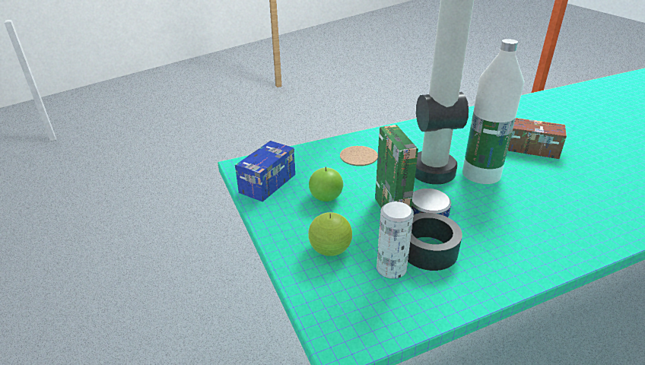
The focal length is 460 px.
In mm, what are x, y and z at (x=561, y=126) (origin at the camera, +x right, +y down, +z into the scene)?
(594, -139, 1132)

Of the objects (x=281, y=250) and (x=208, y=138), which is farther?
(x=208, y=138)

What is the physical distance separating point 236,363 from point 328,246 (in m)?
0.832

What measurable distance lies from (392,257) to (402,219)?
79mm

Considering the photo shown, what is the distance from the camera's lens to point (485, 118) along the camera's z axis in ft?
3.150

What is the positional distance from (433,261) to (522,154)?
507 mm

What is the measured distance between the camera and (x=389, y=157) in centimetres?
87.0

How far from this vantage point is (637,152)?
1149mm

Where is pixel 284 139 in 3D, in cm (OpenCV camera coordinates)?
(-22.1, -25.2, 267.7)

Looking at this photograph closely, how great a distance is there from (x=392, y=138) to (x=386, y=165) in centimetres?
6.0

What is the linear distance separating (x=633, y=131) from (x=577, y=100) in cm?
21.7

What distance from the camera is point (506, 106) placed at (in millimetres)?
933

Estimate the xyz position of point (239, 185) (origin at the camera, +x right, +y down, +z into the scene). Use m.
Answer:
(-0.182, 0.008, 1.004)

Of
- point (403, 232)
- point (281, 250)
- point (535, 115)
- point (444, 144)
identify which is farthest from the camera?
point (535, 115)

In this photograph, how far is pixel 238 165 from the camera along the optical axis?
3.203ft

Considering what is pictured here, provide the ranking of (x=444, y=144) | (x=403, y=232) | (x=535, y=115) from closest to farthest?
1. (x=403, y=232)
2. (x=444, y=144)
3. (x=535, y=115)

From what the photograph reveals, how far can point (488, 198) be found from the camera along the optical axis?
99.1 cm

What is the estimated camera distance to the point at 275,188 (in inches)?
40.20

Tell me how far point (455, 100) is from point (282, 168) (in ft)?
1.313

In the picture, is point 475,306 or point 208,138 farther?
point 208,138

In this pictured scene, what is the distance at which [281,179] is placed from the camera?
1.032m

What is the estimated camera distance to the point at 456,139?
3.992 feet
